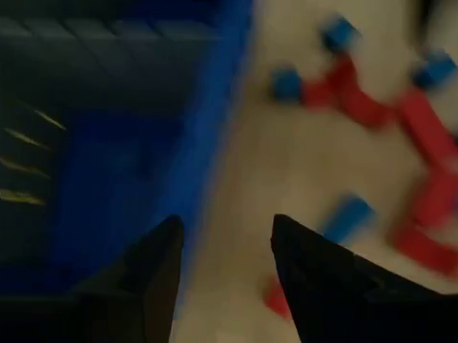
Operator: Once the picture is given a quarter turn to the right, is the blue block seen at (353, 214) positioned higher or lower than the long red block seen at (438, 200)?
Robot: Higher.
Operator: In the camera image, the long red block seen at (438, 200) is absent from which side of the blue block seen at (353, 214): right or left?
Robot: Left.
